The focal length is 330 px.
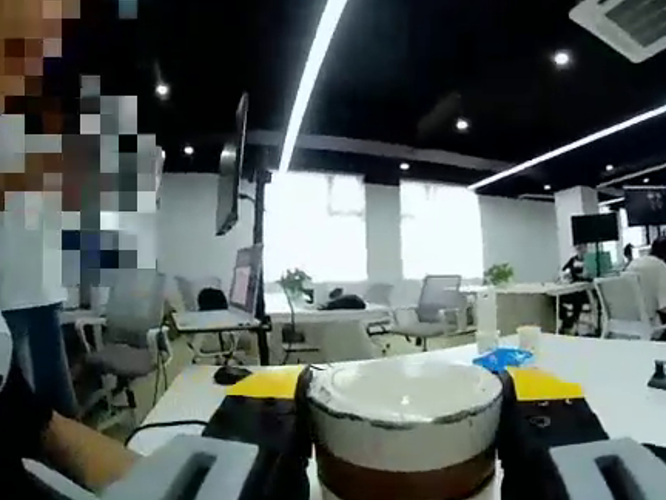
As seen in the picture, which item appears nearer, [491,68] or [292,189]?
[491,68]

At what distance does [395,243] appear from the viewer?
501.2 cm

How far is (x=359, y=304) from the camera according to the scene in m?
2.41

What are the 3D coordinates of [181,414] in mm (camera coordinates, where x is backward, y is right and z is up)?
(-488, -287, -293)

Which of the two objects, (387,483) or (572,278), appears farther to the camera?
(572,278)

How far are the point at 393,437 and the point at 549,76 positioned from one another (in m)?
3.61

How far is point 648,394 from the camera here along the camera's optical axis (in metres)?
0.33

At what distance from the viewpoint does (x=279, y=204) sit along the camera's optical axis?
4768mm

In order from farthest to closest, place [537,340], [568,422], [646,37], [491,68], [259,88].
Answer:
[259,88], [491,68], [646,37], [537,340], [568,422]

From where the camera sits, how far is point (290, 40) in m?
2.39

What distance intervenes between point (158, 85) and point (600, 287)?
4392 mm

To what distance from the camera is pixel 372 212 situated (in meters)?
5.04

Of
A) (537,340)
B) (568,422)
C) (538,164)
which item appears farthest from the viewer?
(538,164)

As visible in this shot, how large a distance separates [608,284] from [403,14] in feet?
8.21

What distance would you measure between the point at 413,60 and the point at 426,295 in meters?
2.25

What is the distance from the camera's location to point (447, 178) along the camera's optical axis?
17.204ft

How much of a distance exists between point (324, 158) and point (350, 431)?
200.31 inches

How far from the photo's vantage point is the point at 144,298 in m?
1.79

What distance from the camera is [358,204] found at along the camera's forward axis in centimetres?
502.1

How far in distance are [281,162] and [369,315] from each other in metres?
2.90

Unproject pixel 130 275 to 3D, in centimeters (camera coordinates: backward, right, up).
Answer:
(-182.3, -133.8, -18.4)

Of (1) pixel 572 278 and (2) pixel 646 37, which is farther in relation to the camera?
(1) pixel 572 278

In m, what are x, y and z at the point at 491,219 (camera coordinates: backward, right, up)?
(-5.206, 2.751, 0.514)
